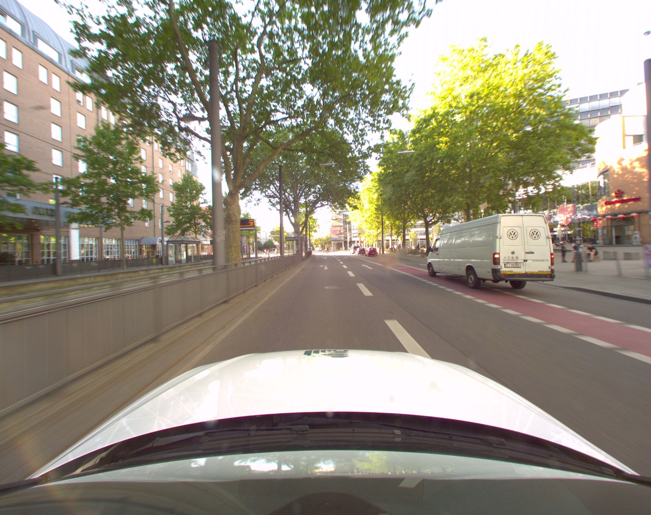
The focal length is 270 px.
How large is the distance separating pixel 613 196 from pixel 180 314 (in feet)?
156

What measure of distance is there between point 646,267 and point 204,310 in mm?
15589

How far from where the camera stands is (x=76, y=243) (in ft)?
103

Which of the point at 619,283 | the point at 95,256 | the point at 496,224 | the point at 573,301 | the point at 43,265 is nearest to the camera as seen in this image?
the point at 573,301

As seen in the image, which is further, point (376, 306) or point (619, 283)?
point (619, 283)

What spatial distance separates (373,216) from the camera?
195 ft

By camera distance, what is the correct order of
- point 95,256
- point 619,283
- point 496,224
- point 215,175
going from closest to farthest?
point 215,175 → point 496,224 → point 619,283 → point 95,256

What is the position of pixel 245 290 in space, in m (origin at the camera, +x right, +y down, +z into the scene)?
(-2.42, 0.96, 8.16)

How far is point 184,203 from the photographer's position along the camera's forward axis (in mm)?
33235

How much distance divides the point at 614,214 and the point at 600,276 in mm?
31732

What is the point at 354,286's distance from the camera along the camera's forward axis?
10697mm

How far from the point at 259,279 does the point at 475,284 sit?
7.88m

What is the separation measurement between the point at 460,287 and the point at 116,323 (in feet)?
34.7

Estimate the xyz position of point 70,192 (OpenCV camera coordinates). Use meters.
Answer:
(-18.22, -4.63, 19.05)

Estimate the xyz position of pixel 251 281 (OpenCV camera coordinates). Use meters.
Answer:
(-2.44, 0.77, 8.89)

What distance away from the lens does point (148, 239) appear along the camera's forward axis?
141ft

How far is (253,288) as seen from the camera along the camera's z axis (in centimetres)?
913

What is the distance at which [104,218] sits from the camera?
21611mm

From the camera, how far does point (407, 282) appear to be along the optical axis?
12.0 meters

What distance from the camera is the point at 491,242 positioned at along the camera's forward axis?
8992 millimetres

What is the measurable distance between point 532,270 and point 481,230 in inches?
78.5

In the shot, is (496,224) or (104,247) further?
(104,247)

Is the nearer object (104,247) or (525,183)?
(525,183)
